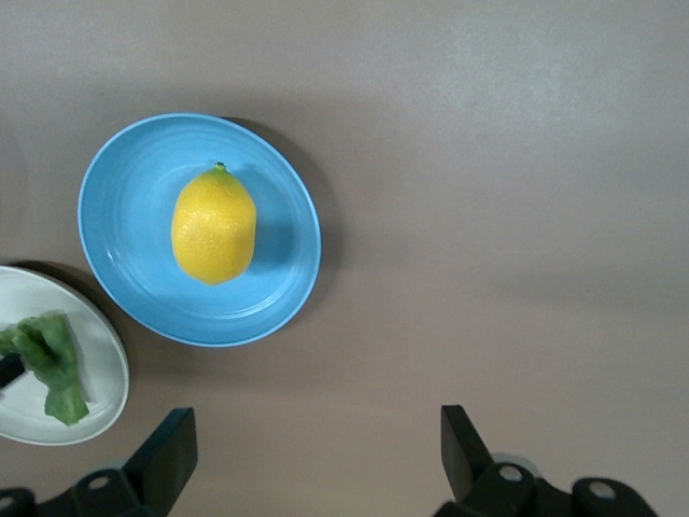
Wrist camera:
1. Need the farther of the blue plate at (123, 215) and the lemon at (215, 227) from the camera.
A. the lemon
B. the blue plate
B. the blue plate
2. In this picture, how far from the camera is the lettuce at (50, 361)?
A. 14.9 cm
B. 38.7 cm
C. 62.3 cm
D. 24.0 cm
B. 38.7 cm
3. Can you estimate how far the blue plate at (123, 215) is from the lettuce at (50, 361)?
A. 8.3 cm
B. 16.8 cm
B. 16.8 cm
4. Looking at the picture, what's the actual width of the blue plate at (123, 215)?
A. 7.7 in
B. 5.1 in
A. 7.7 in
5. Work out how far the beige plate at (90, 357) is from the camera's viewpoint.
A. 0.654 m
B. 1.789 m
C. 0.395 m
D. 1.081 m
C. 0.395 m
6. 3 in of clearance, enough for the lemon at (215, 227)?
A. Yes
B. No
A. Yes
